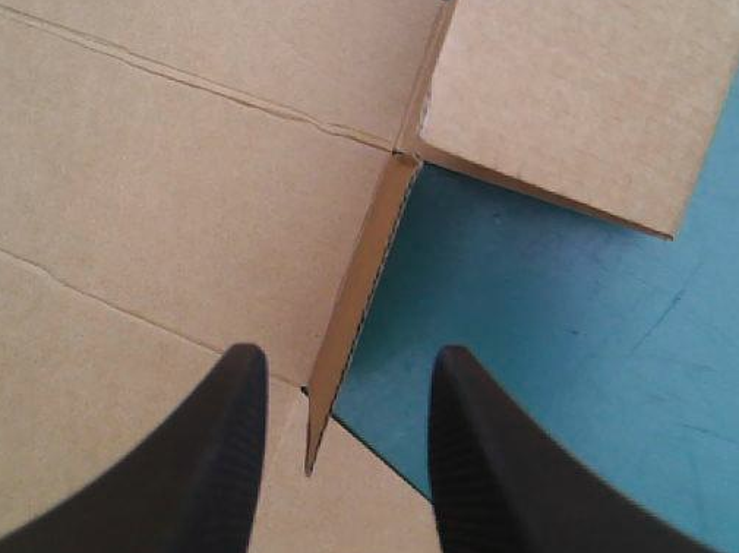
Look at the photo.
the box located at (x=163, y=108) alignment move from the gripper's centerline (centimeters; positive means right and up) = [-7, +1]
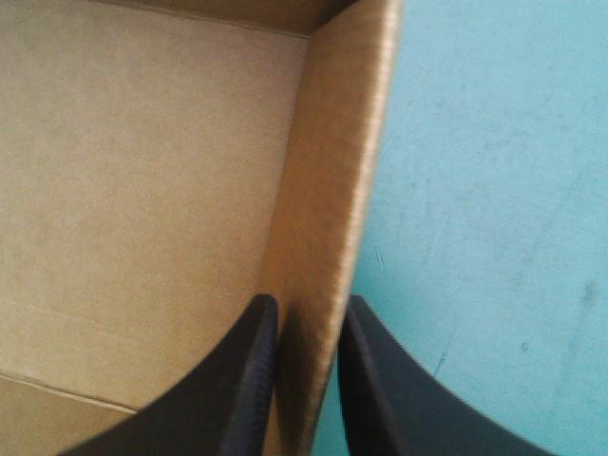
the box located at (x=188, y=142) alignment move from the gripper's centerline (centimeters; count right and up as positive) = [-5, +3]
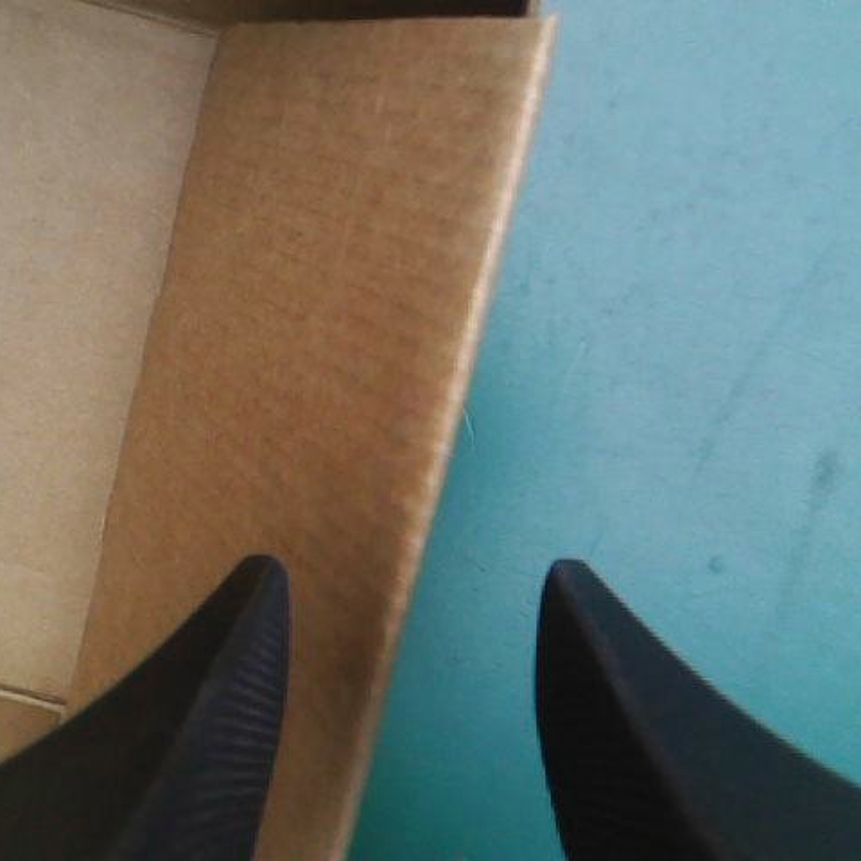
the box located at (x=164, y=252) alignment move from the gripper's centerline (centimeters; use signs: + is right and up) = [-6, +3]
